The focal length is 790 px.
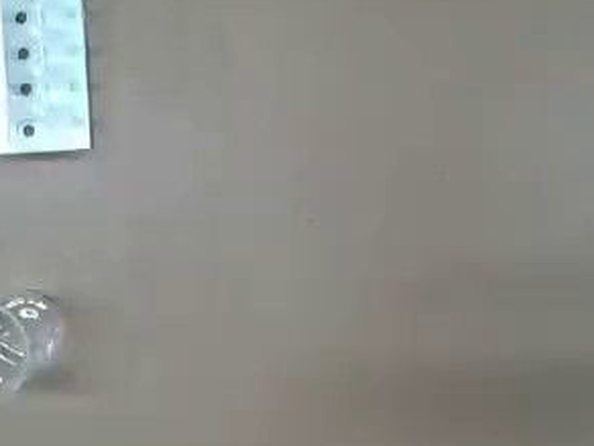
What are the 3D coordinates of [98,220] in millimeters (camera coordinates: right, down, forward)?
(-159, -1, 634)

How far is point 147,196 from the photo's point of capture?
63.3 cm

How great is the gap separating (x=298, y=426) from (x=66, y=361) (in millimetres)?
196

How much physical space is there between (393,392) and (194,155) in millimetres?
248

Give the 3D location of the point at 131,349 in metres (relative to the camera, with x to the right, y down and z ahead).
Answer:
(-0.134, 0.103, 0.635)

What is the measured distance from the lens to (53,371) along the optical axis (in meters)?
0.636

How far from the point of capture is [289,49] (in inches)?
24.81

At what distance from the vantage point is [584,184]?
62.9 centimetres

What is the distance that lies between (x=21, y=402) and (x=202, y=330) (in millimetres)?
161

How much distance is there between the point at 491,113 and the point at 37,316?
1.298 ft

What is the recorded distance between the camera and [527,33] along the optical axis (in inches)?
24.72

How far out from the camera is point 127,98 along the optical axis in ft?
2.074

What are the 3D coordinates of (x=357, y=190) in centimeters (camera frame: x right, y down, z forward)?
(4.7, -2.5, 63.1)

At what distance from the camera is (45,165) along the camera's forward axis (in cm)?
63.4

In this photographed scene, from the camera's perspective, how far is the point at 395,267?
0.631 m

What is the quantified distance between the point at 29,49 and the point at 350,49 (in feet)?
0.831

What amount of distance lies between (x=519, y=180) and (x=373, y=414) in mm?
221

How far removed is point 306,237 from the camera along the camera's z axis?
0.632m
